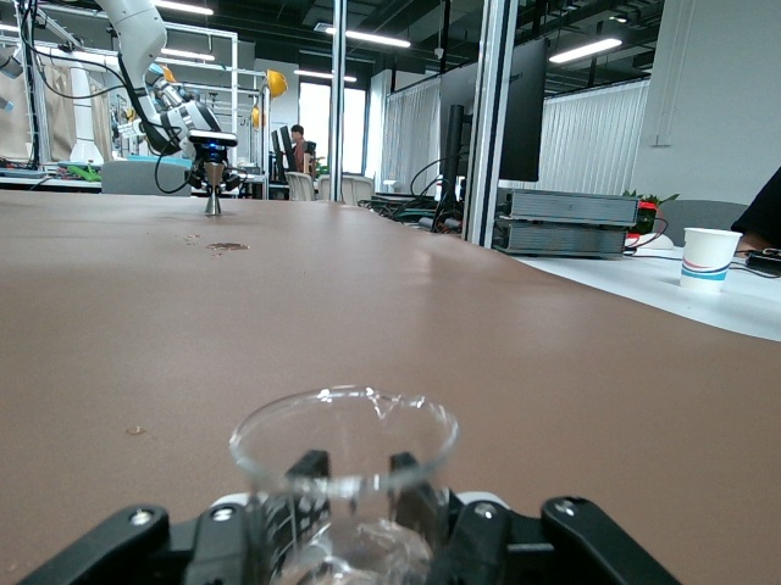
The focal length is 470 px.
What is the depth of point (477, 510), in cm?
11.2
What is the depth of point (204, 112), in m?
1.163
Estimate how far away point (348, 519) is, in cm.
10.0
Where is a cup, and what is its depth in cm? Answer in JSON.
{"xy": [343, 462], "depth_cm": 13.2}
